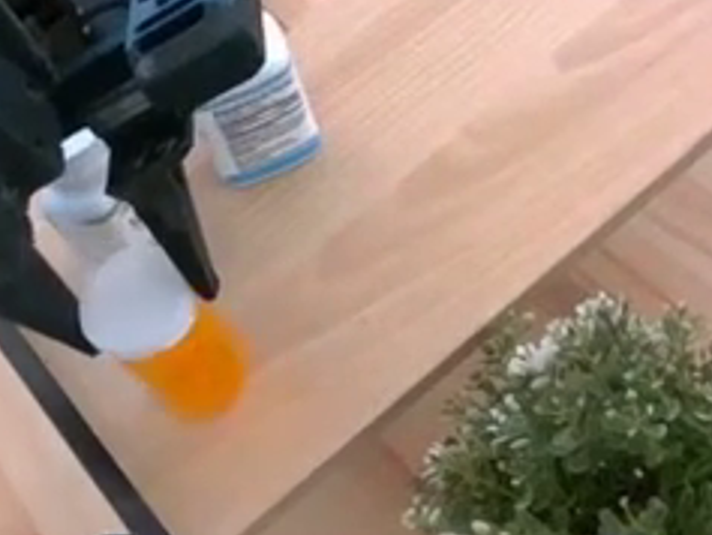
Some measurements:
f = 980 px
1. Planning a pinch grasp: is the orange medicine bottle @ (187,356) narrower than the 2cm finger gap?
No.
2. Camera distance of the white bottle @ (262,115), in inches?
16.7in.
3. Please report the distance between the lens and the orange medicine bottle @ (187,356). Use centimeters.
37.0cm.
